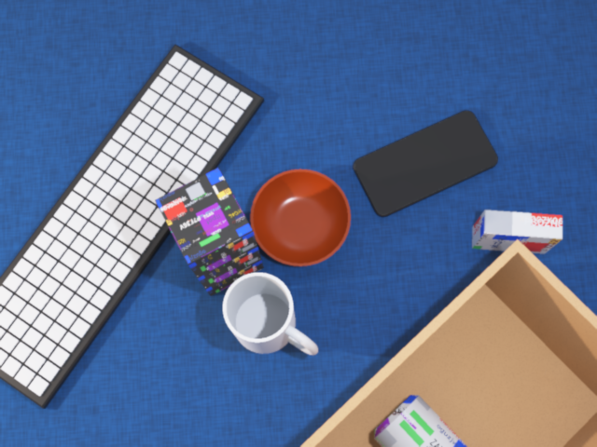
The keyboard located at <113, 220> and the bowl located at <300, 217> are 21.5 centimetres apart.
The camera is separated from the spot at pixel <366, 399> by 94.6 centimetres.
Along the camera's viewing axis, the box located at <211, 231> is 81.2 centimetres out.
